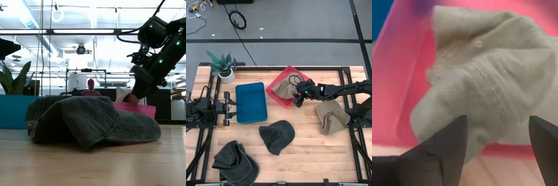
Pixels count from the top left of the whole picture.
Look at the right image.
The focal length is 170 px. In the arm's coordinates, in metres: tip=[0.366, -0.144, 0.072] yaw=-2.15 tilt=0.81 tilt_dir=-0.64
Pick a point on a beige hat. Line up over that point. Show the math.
Beige hat: at (516, 77)
Spot straight below the gripper: (497, 127)
Error right in the picture: about 0.012 m
Error up in the picture: about 0.032 m
Picture right, in the arm's axes = (cos(yaw), sin(yaw)) = (cos(-2.15), sin(-2.15)) = (-0.547, -0.837)
Picture up, in the arm's axes = (-sin(yaw), cos(yaw)) = (0.837, -0.547)
Move = error right * picture right + error up * picture up = 0.012 * (-0.547, -0.837) + 0.032 * (0.837, -0.547) = (0.020, -0.028) m
New position = tip + move = (0.366, -0.144) + (0.020, -0.028) = (0.386, -0.172) m
Distance to move = sqrt(0.020^2 + (-0.028)^2) = 0.034 m
Lined up to begin with (within 0.02 m)? 0.034 >= 0.02, so no
